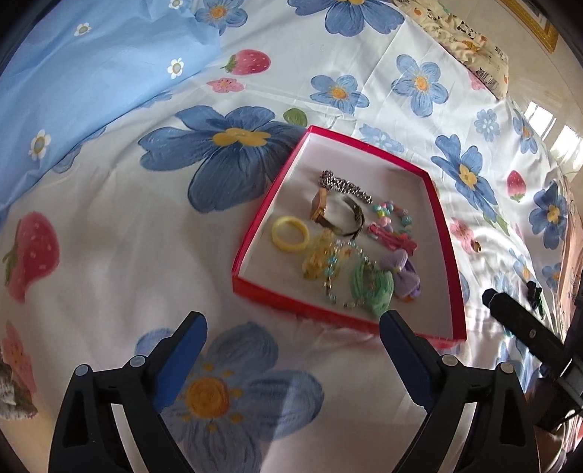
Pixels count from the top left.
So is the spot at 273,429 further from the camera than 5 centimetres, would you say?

Yes

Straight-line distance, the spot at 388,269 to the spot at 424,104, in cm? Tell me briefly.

Straight line: 52.6 centimetres.

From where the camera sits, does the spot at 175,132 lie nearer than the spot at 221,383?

No

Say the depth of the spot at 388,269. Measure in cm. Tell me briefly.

It's roughly 20.8 centimetres from the lens.

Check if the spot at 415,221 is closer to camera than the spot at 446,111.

Yes

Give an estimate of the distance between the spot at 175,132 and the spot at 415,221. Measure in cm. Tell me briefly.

I'd say 35.9 centimetres.

